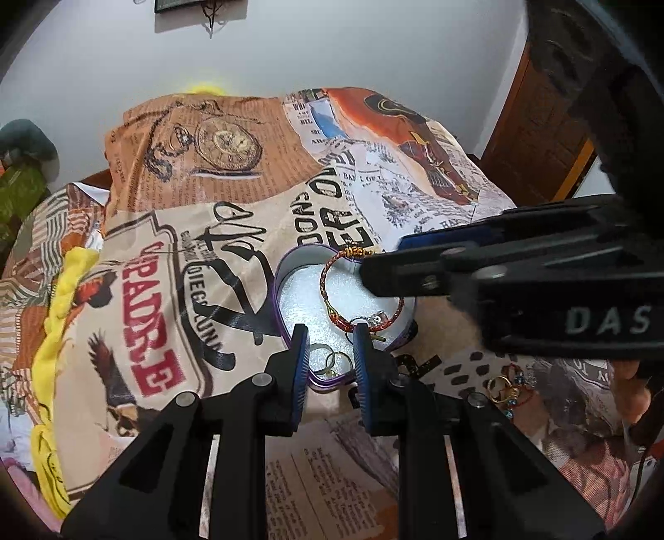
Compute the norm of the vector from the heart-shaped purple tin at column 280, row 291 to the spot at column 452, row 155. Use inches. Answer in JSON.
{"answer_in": 19.6}
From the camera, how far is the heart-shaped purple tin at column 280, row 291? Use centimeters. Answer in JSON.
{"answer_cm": 17.6}
